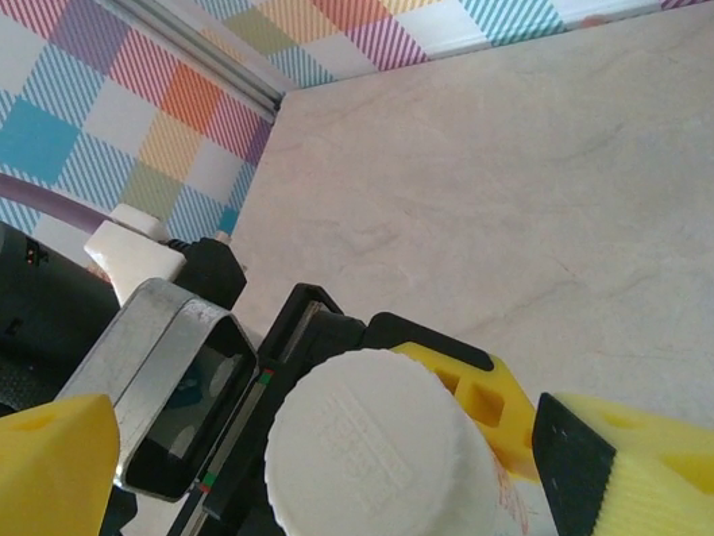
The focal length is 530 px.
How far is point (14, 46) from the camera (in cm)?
67.9
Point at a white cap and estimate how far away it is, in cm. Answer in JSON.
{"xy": [375, 458], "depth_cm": 9.1}
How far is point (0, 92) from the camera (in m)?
0.670
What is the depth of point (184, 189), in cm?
85.0
